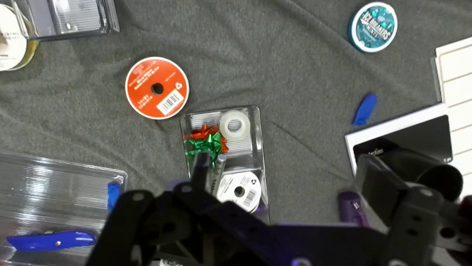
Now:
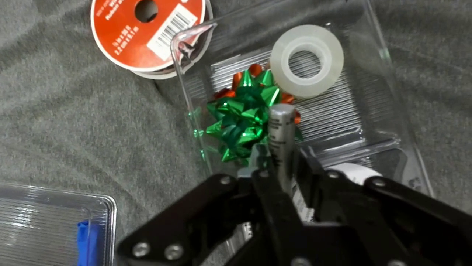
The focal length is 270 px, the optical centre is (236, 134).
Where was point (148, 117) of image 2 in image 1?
[149, 134]
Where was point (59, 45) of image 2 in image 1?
[96, 88]
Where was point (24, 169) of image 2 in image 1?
[69, 153]
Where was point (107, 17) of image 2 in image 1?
[135, 88]
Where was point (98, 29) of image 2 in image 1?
[129, 93]
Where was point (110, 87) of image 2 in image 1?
[127, 116]
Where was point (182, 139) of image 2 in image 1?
[168, 148]
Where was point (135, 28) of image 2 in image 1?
[151, 96]
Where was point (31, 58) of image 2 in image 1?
[75, 91]
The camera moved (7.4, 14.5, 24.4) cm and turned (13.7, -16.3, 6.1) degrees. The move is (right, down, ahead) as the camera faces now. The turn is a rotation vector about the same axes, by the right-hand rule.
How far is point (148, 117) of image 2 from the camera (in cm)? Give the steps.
In image 1: (149, 134)
Lens distortion: small
Corrected for the turn = (149, 134) rotated by (-13.7, 16.3, -6.1) degrees = (231, 204)
Shift in y = 204 - 117 = 87 px
Pixels from centre = 204 - 134 = 70 px
Depth = (focal length * move down - pixels from centre * move ahead) / shift = (270 * 14.5 - 70 * 24.4) / 87 = (3915 - 1708) / 87 = 2207 / 87 = 25.4 cm
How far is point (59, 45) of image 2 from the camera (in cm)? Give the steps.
In image 1: (96, 88)
Lens distortion: small
Corrected for the turn = (96, 88) rotated by (-13.7, 16.3, -6.1) degrees = (183, 164)
Shift in x = 183 - 59 = 124 px
Pixels from centre = 183 - 236 = -53 px
Depth = (focal length * move right - pixels from centre * move ahead) / shift = (270 * 7.4 - (-53) * 24.4) / 124 = (1998 - (-1293.2)) / 124 = 3291.2 / 124 = 26.5 cm
